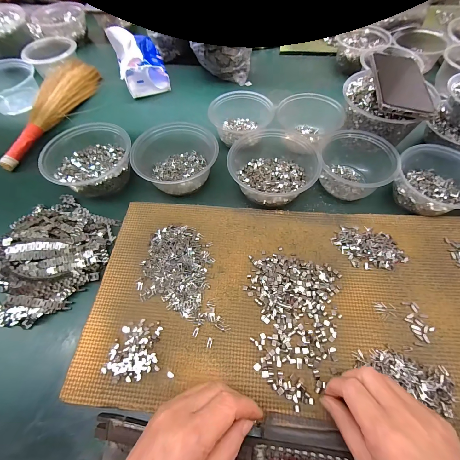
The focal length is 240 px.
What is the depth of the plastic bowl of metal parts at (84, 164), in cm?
39.7
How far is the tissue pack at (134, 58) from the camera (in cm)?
54.0
